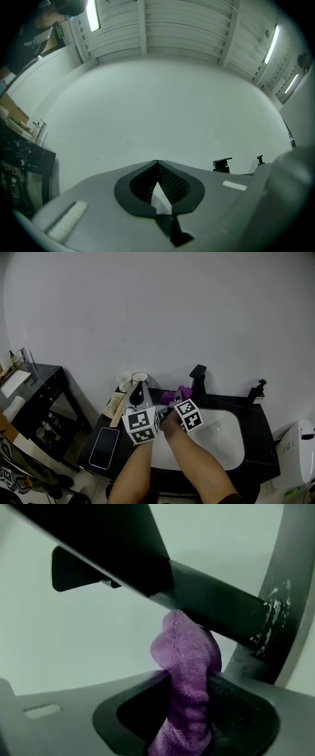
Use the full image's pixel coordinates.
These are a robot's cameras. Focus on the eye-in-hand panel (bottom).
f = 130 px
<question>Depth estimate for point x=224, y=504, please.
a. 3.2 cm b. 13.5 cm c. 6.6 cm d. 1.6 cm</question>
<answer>b. 13.5 cm</answer>
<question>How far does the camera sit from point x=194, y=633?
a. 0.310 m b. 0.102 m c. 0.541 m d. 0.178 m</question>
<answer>b. 0.102 m</answer>
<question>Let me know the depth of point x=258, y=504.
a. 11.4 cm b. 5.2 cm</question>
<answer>a. 11.4 cm</answer>
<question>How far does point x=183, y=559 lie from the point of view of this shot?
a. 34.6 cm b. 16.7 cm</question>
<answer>b. 16.7 cm</answer>
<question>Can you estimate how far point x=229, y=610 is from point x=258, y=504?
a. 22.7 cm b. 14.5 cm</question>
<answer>a. 22.7 cm</answer>
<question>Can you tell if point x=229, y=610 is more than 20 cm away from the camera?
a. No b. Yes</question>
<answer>a. No</answer>
